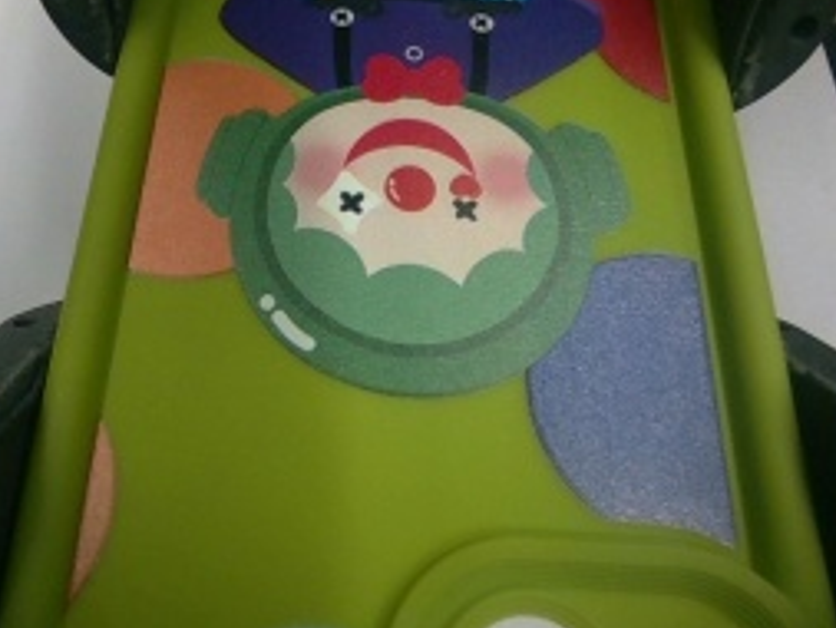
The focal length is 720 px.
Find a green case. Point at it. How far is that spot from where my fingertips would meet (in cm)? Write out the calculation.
Where the fingertips would meet: at (388, 303), depth: about 11.2 cm
Green case: at (418, 454), depth: about 6.3 cm
Ahead = object depth - fingertip depth = 6.3 - 11.2 = -4.9 cm
Right of the fingertips: about -0.2 cm
Down from the fingertips: about 1.2 cm
Total distance = sqrt(ahead^2 + right^2 + down^2) = sqrt((-4.9)^2 + (-0.2)^2 + 1.2^2) = 5.0 cm
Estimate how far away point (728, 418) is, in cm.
6.5
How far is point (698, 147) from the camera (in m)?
0.073
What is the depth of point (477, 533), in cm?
6.1
